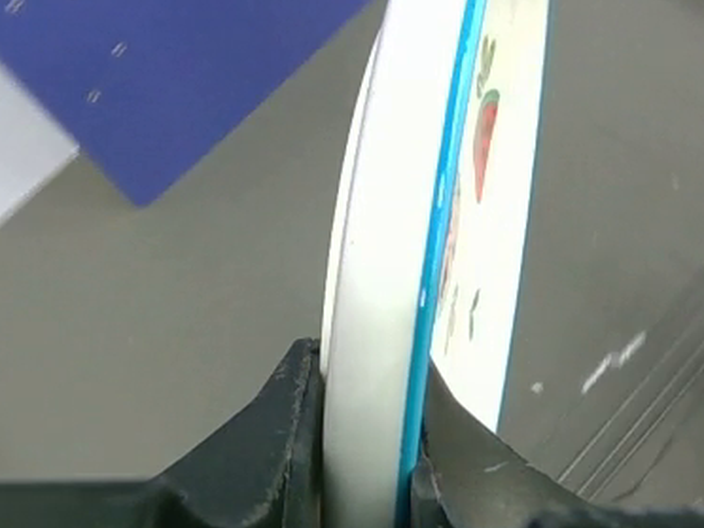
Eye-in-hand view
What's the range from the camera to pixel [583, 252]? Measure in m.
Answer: 0.489m
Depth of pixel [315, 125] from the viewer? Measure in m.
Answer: 0.576m
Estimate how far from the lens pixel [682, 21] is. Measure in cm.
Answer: 54.9cm
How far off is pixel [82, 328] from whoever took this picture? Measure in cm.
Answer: 54.2cm
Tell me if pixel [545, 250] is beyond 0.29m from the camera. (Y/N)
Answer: Y
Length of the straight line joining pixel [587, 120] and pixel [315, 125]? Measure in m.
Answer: 0.203m
